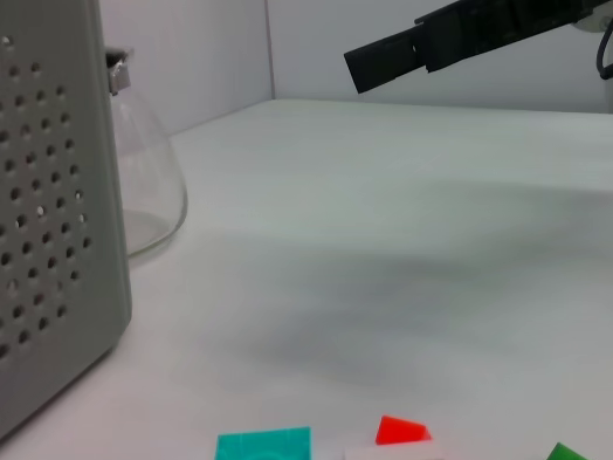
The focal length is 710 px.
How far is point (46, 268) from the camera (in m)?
0.268
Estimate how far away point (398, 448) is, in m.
0.232
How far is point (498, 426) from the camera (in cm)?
26.6
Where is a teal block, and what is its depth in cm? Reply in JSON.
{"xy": [262, 459], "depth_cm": 23.7}
